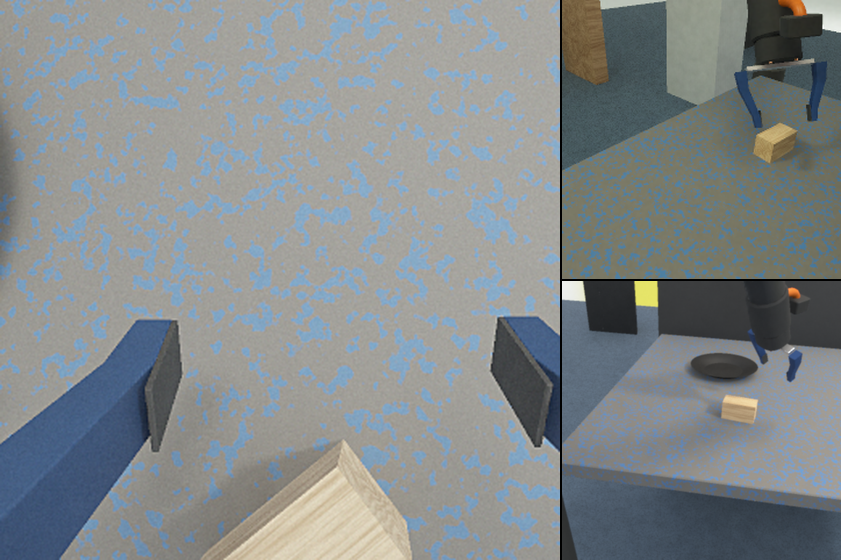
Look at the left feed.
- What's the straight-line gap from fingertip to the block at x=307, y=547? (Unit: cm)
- approx. 8.9cm
